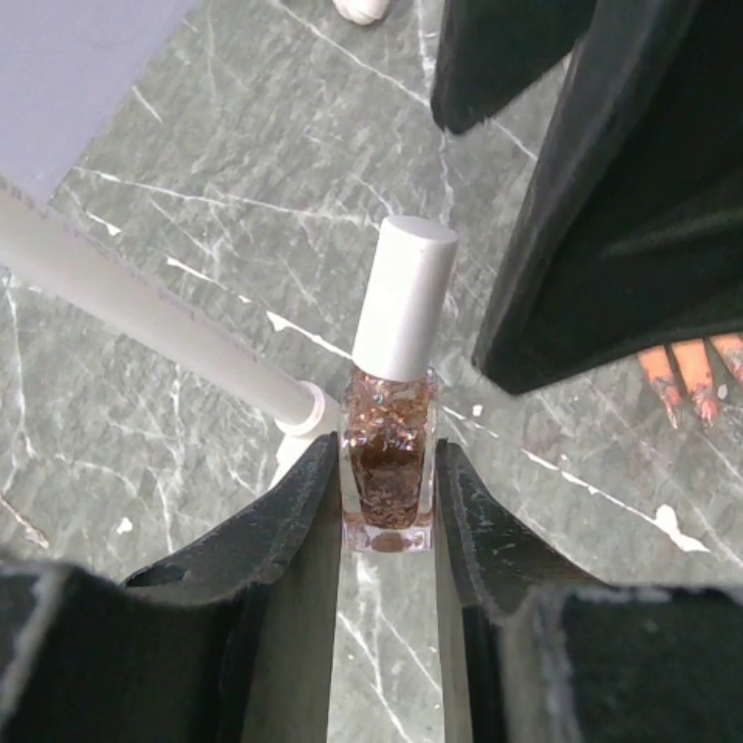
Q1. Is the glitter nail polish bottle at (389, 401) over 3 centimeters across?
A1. No.

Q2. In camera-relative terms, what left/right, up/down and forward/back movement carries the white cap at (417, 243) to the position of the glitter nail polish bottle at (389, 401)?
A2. 0.6 centimeters to the left; 3.0 centimeters down; 1.2 centimeters forward.

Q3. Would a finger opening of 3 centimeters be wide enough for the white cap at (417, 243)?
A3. Yes.

